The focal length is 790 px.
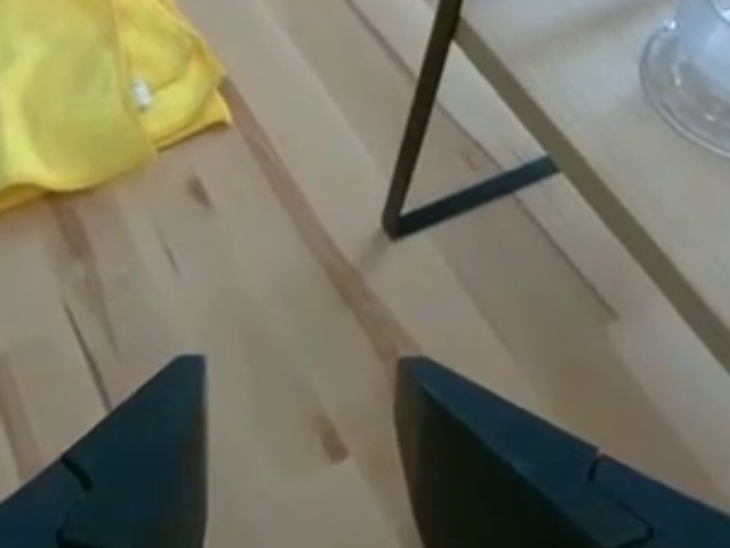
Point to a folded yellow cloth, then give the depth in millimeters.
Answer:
(10, 90), 403 millimeters

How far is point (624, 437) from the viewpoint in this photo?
36.5 centimetres

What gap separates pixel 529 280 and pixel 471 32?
15.8cm

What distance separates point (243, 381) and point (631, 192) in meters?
0.19

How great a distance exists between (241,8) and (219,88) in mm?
66

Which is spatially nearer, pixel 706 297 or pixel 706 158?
pixel 706 297

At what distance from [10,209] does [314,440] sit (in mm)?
195

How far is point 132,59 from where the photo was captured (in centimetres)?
43.1

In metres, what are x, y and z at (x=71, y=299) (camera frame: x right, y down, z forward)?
(-0.142, 0.013, 0.366)

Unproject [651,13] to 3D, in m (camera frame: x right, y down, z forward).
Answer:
(0.096, -0.089, 0.282)

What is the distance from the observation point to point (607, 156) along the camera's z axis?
0.25 metres

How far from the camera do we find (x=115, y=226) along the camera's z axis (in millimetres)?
388

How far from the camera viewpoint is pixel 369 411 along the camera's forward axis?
0.36 m

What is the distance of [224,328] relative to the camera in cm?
36.7

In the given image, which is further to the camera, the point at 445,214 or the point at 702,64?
the point at 445,214

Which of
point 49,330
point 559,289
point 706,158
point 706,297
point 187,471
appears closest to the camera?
point 187,471

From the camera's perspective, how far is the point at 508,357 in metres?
0.38

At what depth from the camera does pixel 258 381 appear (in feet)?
1.17
